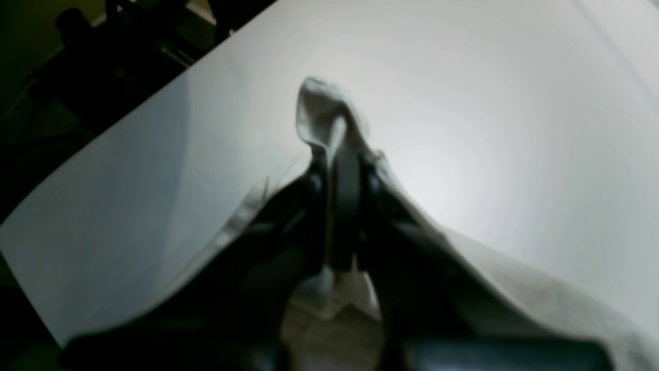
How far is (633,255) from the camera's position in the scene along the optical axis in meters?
0.20

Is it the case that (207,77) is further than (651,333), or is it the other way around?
(207,77)

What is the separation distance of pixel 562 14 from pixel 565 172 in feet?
0.68

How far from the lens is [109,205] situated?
23.0cm

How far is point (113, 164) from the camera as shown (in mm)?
248

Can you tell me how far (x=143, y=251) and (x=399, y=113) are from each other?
0.24 meters

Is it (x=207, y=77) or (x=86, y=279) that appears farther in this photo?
(x=207, y=77)

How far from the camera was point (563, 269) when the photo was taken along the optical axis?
0.648 ft

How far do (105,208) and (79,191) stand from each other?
0.111 feet

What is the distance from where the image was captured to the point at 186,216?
8.78 inches

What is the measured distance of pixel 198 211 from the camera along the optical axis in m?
0.22

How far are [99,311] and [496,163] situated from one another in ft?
1.06

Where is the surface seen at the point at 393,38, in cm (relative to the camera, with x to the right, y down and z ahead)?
(6.2, -16.0, 29.8)

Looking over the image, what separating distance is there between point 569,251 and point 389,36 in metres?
0.26

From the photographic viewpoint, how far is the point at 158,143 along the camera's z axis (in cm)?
25.4

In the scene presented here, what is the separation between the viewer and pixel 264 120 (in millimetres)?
257

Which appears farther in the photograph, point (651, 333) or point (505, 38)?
point (505, 38)

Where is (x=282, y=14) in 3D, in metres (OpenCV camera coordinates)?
(-0.059, -0.197, 0.316)

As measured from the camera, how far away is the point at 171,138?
0.838 feet

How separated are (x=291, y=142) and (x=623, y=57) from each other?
35.3 centimetres

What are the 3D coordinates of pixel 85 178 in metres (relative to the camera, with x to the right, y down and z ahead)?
(-0.219, -0.009, 0.242)
